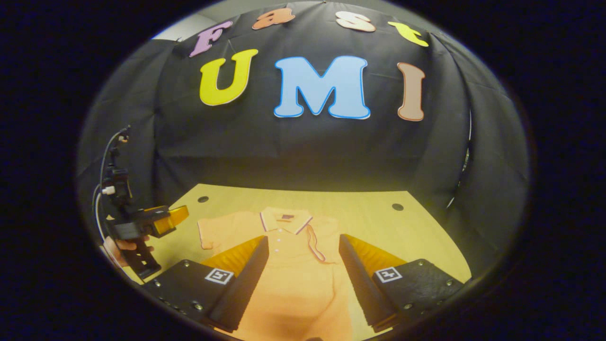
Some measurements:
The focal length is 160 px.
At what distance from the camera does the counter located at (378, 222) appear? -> 455 mm
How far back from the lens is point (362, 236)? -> 403 mm
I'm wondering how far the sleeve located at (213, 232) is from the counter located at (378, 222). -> 549 mm
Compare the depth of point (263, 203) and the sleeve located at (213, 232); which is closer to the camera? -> The sleeve located at (213, 232)
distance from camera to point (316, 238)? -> 392 mm
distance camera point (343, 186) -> 648 mm
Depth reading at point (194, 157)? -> 613 mm
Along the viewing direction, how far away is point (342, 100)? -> 477 mm
